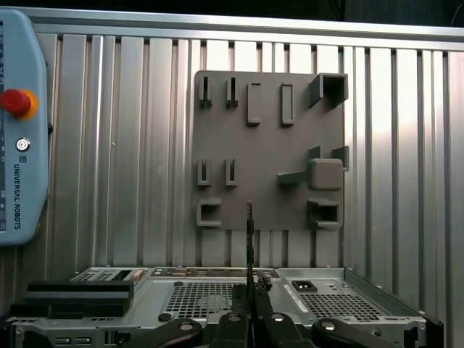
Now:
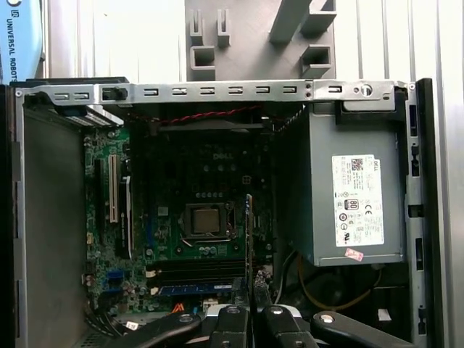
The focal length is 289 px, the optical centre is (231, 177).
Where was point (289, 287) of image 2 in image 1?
out of view
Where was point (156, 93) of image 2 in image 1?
hidden
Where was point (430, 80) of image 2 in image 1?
[440, 324]
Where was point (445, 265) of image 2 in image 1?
out of view
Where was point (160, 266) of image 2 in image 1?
out of view
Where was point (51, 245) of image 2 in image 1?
out of view
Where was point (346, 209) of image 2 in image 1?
out of view
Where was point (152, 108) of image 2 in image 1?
hidden
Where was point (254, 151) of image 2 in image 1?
hidden
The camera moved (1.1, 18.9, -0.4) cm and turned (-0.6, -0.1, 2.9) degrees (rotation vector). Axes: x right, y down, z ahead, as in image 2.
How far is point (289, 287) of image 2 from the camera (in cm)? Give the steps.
Match in image 1: out of view, so can't triangulate
Estimated depth ≈ 39.1 cm
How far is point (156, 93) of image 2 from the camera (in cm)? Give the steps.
Match in image 1: hidden, so can't triangulate
Estimated depth ≈ 22.4 cm
